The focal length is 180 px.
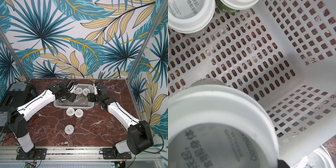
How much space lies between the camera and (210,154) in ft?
0.315

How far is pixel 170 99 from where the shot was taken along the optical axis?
9.0cm

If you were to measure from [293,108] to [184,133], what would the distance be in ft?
0.619

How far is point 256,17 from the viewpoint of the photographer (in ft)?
0.985

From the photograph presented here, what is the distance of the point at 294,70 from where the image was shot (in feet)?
1.011

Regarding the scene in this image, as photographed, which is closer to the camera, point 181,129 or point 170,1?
point 181,129

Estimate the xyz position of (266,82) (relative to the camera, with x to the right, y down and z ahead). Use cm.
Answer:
(1.8, -0.3, 29.8)

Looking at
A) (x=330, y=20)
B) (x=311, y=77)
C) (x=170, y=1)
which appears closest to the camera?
(x=170, y=1)

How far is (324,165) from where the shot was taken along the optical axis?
0.233 m

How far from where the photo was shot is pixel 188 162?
0.093m

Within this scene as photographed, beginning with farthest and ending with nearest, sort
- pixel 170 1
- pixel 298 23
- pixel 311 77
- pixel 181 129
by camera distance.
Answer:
pixel 311 77 > pixel 298 23 > pixel 170 1 > pixel 181 129

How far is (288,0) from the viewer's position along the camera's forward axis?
254 mm

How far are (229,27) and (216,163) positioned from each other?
23.1 cm

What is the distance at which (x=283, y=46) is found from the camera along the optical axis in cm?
30.5

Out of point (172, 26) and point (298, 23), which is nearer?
point (172, 26)

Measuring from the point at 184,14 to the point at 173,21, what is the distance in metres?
0.020

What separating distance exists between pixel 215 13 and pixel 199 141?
0.238 meters

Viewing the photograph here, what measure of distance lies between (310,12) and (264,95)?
125 millimetres

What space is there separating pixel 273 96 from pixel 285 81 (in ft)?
0.095

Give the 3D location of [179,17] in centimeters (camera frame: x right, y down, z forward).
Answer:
(-8.9, -7.6, 20.6)

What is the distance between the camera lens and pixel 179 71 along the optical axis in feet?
0.893

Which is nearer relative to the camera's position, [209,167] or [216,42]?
[209,167]

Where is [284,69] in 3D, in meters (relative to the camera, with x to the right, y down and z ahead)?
(0.046, -0.023, 0.307)
